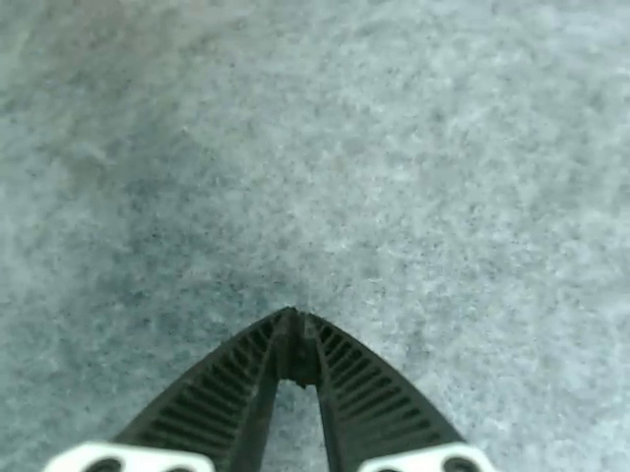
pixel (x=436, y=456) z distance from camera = 7.3 centimetres
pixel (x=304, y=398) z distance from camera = 13.2 centimetres
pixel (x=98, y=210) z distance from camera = 14.3 centimetres
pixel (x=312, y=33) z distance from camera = 14.8 centimetres
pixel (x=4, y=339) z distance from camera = 14.0 centimetres
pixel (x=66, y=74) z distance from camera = 15.2 centimetres
